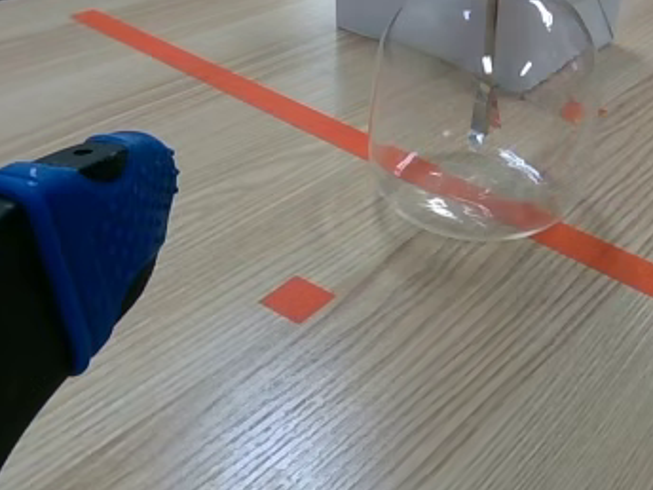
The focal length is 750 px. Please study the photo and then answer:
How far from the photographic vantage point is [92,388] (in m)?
0.245

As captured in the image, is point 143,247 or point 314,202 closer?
point 143,247

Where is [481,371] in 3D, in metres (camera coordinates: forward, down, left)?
(0.247, 0.041, -0.051)

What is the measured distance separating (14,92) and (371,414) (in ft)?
0.962

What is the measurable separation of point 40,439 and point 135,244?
14.9cm

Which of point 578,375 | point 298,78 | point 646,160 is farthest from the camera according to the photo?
point 298,78

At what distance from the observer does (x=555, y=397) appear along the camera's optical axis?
0.776ft

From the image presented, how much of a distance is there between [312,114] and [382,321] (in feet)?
0.531

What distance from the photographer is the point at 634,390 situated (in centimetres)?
23.8

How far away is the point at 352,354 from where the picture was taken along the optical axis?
25.4 cm

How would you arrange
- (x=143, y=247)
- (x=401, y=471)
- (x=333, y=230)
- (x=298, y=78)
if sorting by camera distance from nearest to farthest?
(x=143, y=247)
(x=401, y=471)
(x=333, y=230)
(x=298, y=78)

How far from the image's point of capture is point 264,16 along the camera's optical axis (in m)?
0.515

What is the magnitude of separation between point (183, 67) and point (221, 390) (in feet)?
0.841

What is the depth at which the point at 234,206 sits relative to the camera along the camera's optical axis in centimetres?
32.6

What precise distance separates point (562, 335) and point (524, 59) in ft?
0.325

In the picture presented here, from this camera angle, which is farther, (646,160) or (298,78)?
(298,78)

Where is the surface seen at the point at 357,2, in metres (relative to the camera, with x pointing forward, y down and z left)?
(0.476, -0.158, -0.020)

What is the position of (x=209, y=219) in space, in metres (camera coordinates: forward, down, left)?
(0.318, -0.011, 0.048)

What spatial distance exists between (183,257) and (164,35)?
241 mm

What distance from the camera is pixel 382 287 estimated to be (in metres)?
0.282

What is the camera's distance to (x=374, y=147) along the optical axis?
0.994 ft

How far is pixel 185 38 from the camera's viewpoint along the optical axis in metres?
0.481

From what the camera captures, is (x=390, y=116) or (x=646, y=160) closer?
(x=390, y=116)
